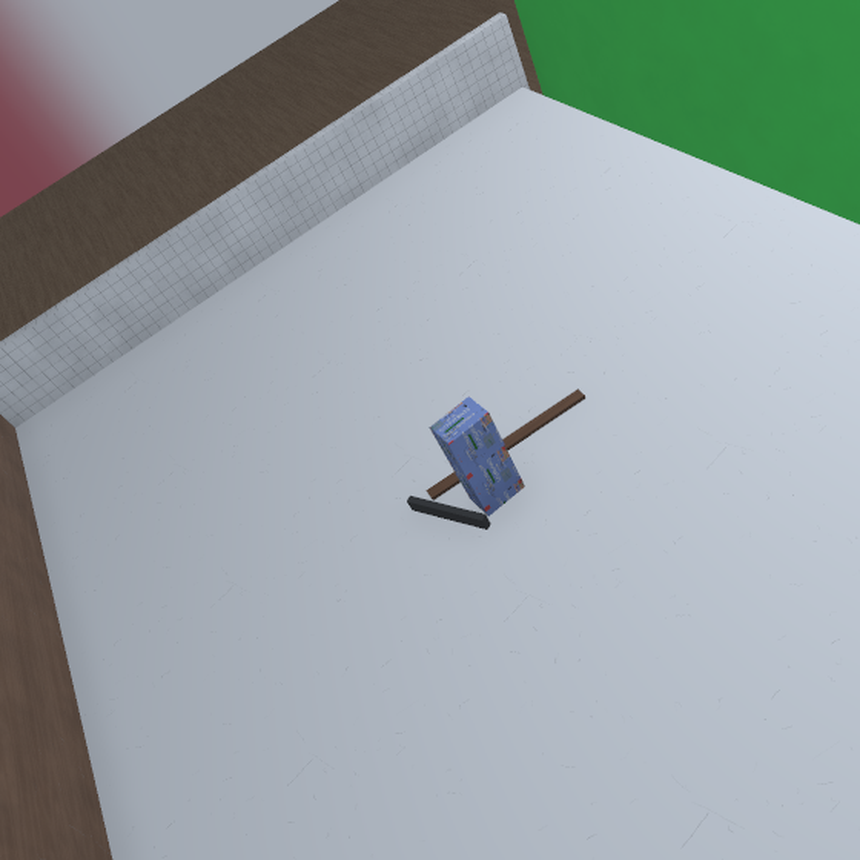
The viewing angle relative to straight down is 47°.
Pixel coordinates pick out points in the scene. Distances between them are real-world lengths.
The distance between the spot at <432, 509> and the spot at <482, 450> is 0.106m.
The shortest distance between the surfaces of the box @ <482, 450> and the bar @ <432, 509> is 0.007m.
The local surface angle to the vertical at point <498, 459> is 0°.
